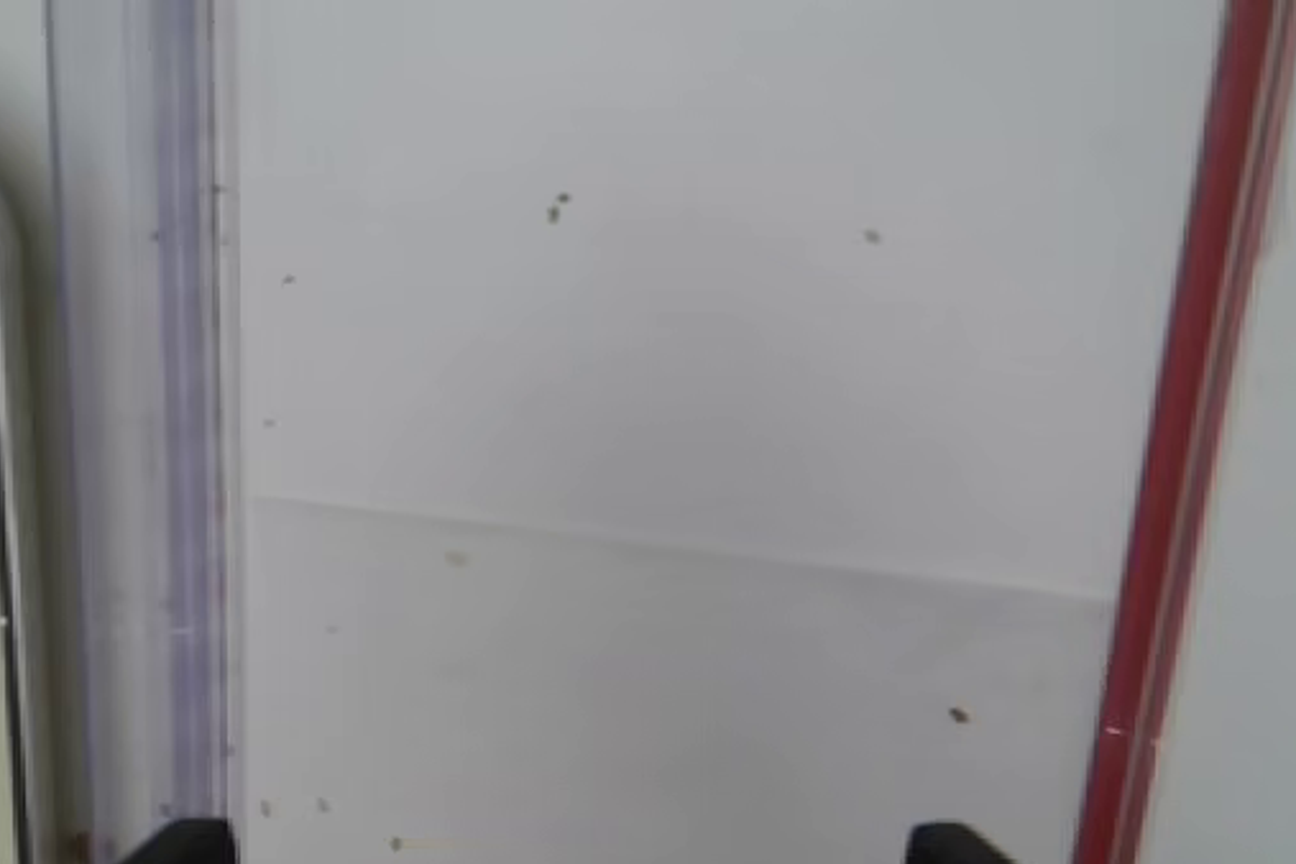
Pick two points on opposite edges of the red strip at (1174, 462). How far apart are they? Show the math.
True size ≈ 1.1 cm
Endpoints: (1144, 457), (1214, 469)
Size in the image = √((1214 - 1144)² + (469 - 457)²) = 71 px
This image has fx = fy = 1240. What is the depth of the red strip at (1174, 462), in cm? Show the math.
Depth = focal length × true size / size in the image = 1240 × 1.1 / 71 = 19.2 cm
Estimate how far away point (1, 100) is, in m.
0.205
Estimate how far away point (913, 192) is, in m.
0.196
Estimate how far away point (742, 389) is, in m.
0.207
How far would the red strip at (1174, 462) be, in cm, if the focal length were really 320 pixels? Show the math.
Depth = focal length × true size / size in the image = 320 × 1.1 / 71 = 5.0 cm
